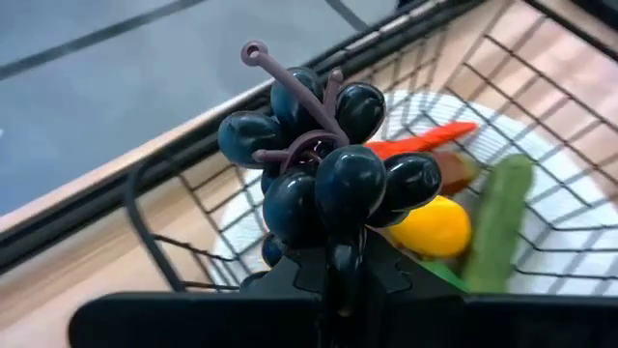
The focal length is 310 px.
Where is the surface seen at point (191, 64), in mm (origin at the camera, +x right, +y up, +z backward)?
(-548, 514, -1426)

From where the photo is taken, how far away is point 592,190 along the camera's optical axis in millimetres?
301

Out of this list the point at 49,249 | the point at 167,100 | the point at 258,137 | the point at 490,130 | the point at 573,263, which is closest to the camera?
the point at 258,137

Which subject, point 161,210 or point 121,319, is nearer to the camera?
point 121,319

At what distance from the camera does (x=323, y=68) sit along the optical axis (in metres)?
0.32

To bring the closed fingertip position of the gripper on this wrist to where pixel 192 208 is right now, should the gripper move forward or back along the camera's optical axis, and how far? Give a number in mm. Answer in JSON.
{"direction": "forward", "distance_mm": 154}

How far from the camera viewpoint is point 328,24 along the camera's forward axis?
5.263 feet

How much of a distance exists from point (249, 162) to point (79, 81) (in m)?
1.63

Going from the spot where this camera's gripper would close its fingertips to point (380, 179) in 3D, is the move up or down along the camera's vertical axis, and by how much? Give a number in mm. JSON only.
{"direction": "up", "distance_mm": 18}

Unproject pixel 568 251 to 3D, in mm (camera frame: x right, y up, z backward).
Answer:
(225, -66, -270)

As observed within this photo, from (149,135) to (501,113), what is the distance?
49.89 inches

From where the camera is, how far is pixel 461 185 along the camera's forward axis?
259 mm

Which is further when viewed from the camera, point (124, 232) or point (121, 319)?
point (124, 232)

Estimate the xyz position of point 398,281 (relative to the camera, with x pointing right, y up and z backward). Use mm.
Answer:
(18, -21, -63)

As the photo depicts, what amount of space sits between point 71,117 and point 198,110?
509 millimetres

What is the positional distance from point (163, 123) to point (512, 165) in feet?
4.28

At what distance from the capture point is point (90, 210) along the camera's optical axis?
0.25m

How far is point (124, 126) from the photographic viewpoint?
126.9cm

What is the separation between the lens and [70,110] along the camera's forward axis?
1.28 meters

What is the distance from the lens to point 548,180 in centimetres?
30.1

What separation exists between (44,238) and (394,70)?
0.35m

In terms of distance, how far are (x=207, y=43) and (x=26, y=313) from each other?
1485 mm

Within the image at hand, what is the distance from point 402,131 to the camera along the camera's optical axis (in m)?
0.31

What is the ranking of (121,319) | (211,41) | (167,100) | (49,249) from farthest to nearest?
(211,41) → (167,100) → (49,249) → (121,319)

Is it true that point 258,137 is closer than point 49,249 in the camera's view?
Yes

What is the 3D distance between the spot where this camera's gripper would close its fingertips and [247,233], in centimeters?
16.3

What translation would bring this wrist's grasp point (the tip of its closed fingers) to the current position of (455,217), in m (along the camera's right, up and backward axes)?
(0.093, -0.010, -0.112)
